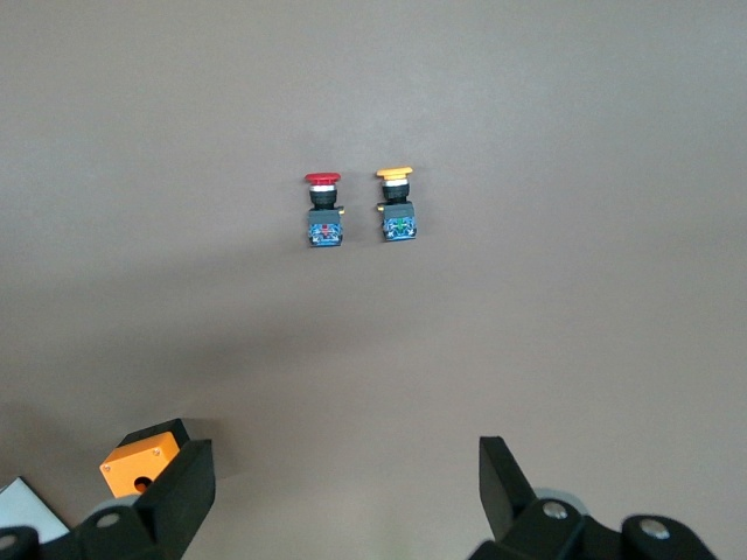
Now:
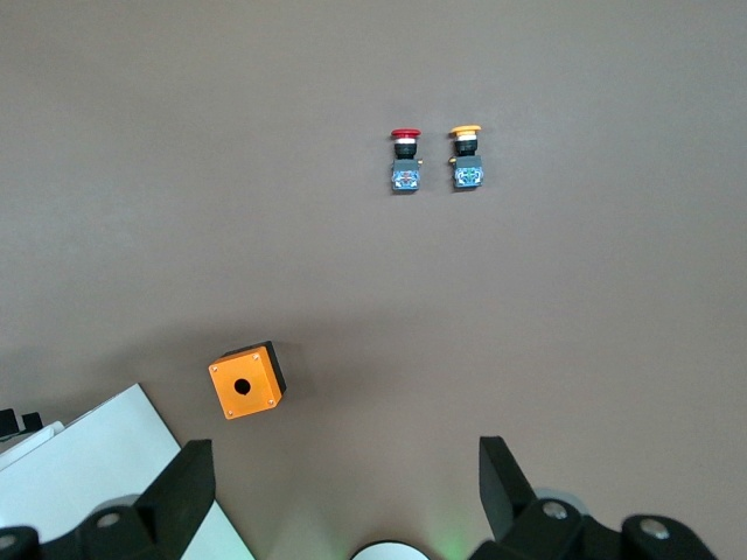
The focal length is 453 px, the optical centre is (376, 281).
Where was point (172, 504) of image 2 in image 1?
on the gripper
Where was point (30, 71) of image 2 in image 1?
out of view
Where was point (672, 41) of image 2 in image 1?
[630, 61]
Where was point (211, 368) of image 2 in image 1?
[103, 466]
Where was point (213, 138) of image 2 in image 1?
[80, 184]
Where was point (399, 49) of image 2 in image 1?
[309, 70]
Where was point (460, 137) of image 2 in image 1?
[388, 181]
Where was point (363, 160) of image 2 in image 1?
[273, 207]
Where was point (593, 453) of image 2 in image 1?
hidden
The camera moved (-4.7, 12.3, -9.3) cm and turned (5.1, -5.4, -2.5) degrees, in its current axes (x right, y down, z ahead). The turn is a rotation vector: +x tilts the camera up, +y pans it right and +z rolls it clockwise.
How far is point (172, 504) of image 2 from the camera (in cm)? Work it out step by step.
In image 1: it moves with the camera, so can't triangulate
Depth ≈ 11.9 cm
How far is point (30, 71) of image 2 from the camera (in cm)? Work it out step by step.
In image 1: out of view, so can't triangulate
Depth ≈ 61.1 cm
